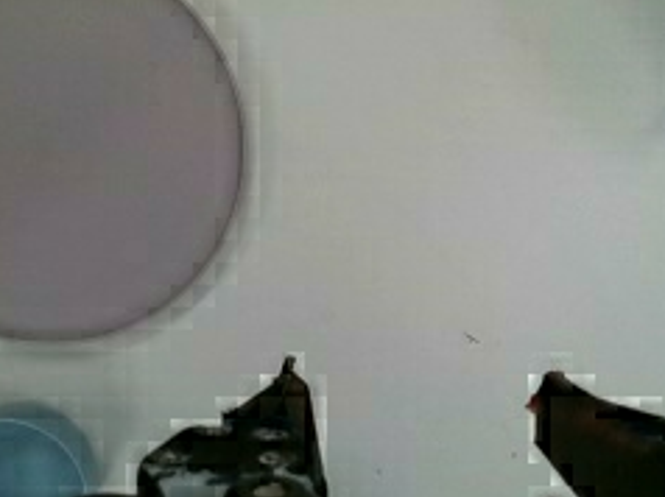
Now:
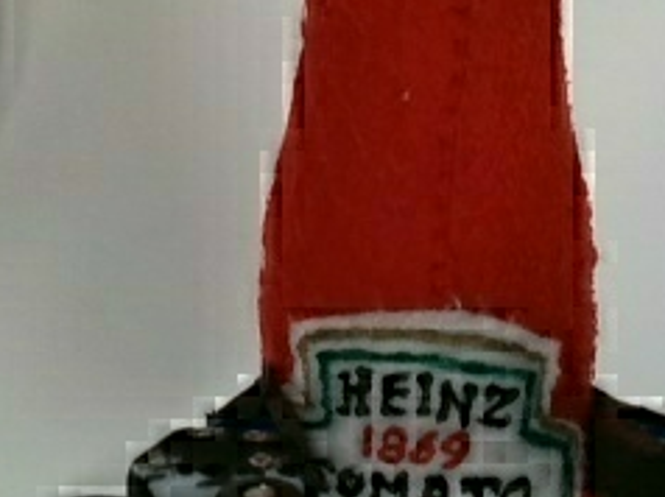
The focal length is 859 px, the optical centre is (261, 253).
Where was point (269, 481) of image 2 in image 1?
on the gripper
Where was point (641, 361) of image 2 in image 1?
[308, 198]
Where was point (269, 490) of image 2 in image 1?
on the gripper
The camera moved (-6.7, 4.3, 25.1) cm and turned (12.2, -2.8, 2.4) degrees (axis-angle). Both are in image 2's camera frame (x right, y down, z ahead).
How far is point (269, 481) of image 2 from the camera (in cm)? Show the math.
Same point in image 1: it moves with the camera, so can't triangulate
Estimated depth ≈ 11.2 cm
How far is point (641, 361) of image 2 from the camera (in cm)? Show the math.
Same point in image 1: (308, 198)
Lens distortion: small
With the camera's turn undone = (308, 198) rotated by (-12.2, 2.8, -2.4) degrees = (353, 379)
Disparity in x = 353 − 641 = -288 px
Pixels from centre = 353 − 261 = 92 px
Depth = (focal length × move right − pixels from centre × move ahead) ÷ disparity = (859 × (-6.7) − 92 × 25.1) ÷ (-288) = (-5755.3 − 2309.2) ÷ (-288) = -8064.5 ÷ (-288) = 28.0 cm
